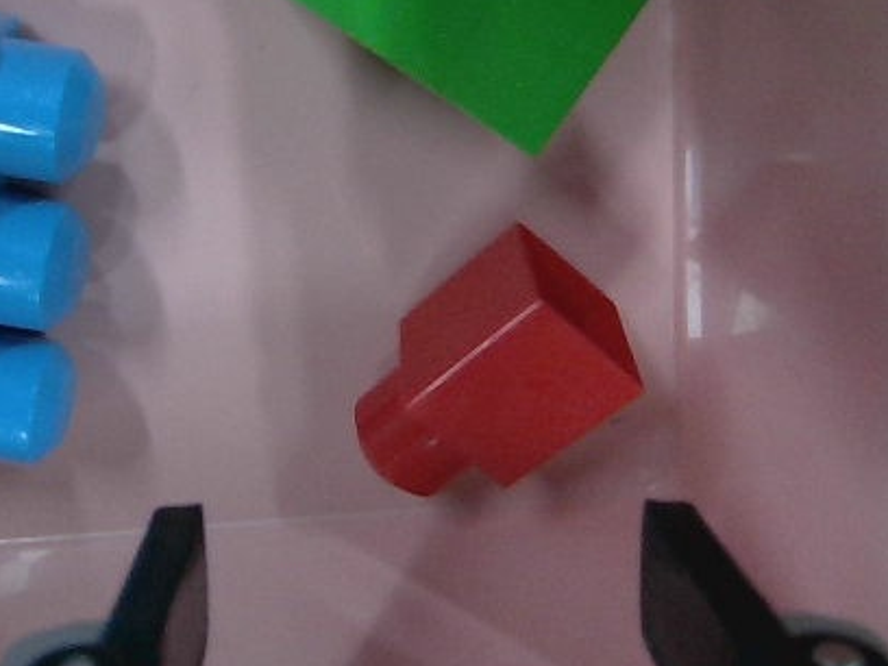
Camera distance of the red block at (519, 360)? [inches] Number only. 7.8
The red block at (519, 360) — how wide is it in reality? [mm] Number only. 43
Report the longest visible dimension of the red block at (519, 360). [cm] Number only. 6.1
